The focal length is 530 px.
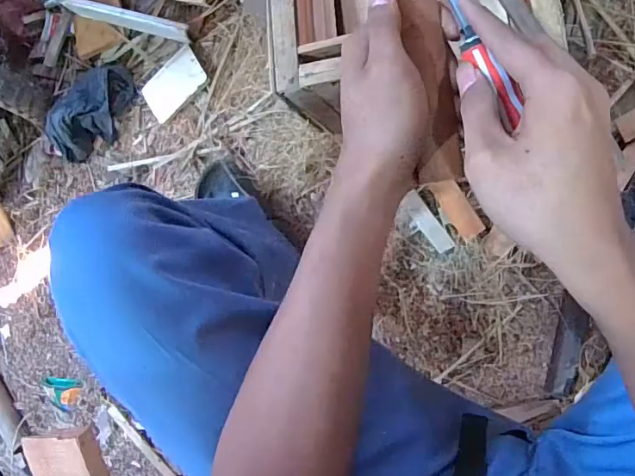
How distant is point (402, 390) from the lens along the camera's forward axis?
0.461 metres

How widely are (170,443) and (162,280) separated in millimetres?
123

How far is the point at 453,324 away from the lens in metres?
0.720

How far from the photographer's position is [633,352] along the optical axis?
234 mm

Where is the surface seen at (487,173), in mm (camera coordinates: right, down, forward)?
(81, -31, 245)

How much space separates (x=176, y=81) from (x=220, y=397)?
67.9cm

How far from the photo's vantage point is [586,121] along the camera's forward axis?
0.221 meters

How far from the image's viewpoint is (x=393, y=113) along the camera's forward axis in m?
0.286

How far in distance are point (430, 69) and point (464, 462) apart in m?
0.326

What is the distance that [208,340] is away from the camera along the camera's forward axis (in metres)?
0.349

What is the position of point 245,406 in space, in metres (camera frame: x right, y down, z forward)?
(-0.048, 0.101, 0.314)

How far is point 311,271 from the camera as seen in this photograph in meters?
0.313

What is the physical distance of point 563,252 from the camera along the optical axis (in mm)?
233

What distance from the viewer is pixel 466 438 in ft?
1.437

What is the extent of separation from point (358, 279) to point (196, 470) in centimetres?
19.7

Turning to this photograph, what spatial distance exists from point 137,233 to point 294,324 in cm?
11.8

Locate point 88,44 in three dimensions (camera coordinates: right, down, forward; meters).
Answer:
(-0.465, -0.353, 0.914)

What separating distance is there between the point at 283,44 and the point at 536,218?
0.354 metres
